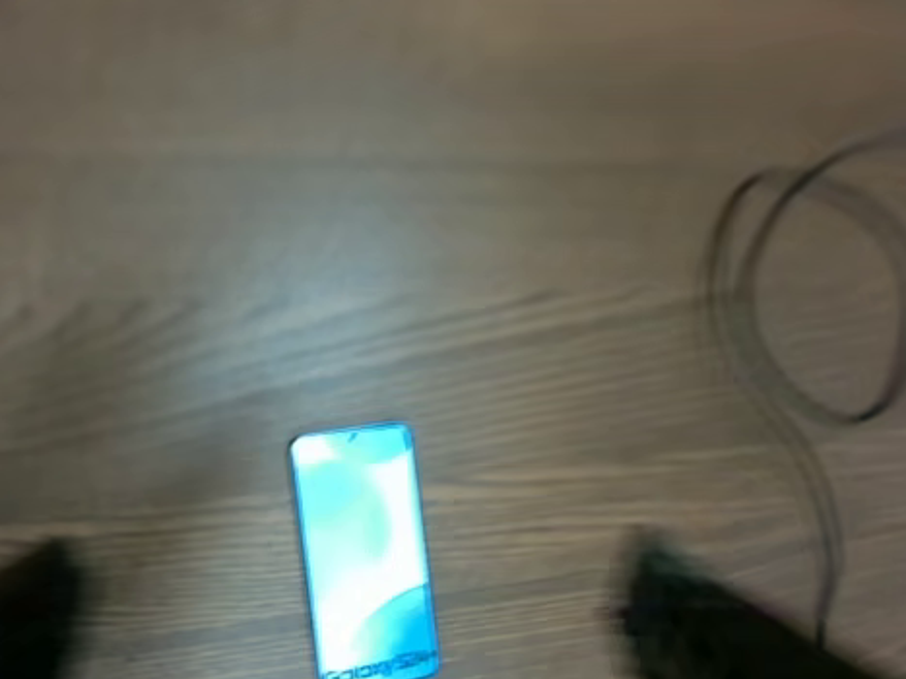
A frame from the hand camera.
What's the distance to the phone @ [354, 464] from the camera position? Measure in centimeters. No need to be exact. around 38 centimetres
